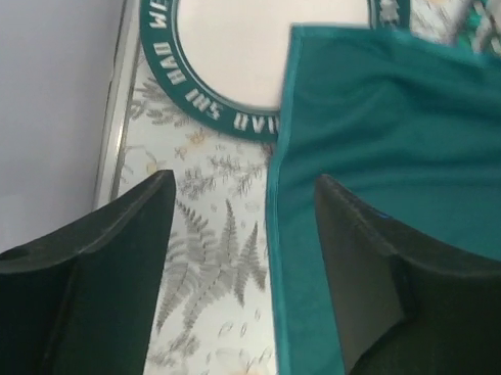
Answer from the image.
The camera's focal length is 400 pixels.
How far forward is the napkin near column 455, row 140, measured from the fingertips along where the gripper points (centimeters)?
The napkin: 10.2 cm.
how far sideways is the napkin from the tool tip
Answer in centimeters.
Something like 15.4 cm to the right.
